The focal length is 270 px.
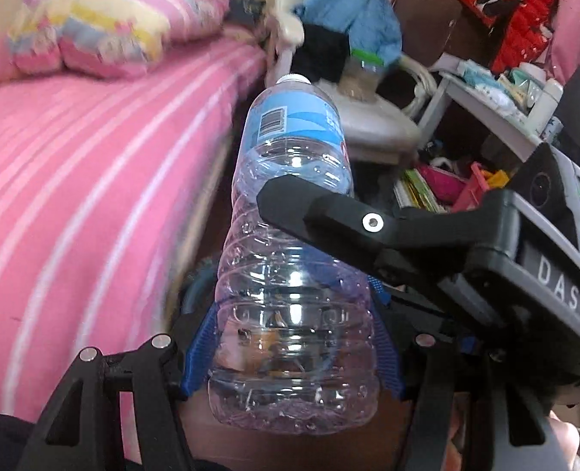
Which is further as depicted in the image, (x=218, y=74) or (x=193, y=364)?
(x=218, y=74)

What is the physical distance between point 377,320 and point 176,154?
1.430 ft

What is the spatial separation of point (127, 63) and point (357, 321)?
2.236ft

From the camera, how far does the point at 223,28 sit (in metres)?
0.96

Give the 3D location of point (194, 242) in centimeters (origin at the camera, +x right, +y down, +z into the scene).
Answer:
(-20.9, 1.7, 55.7)

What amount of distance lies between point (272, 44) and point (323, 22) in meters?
0.24

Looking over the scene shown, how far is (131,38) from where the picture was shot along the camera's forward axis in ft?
1.27

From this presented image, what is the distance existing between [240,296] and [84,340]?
8.89 inches

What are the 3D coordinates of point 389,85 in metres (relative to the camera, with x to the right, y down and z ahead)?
(0.439, -0.660, 0.978)

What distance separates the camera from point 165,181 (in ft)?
1.25

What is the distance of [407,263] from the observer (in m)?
0.07

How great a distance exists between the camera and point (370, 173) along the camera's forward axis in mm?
1175

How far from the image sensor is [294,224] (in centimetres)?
8.1

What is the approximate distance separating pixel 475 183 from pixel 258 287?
0.71 m

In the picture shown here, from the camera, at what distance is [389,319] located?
0.09m

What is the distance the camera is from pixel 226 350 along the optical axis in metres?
0.09

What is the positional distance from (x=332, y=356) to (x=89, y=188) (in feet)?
1.10

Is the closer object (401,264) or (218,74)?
(401,264)

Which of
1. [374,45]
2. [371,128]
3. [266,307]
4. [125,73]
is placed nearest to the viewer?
[266,307]

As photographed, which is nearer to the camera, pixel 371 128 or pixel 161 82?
pixel 161 82

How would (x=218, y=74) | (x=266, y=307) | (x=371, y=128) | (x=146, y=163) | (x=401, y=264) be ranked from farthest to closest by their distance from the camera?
1. (x=371, y=128)
2. (x=218, y=74)
3. (x=146, y=163)
4. (x=266, y=307)
5. (x=401, y=264)

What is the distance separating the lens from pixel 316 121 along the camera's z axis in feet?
0.47

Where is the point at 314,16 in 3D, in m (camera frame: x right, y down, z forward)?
(0.093, -0.852, 0.774)
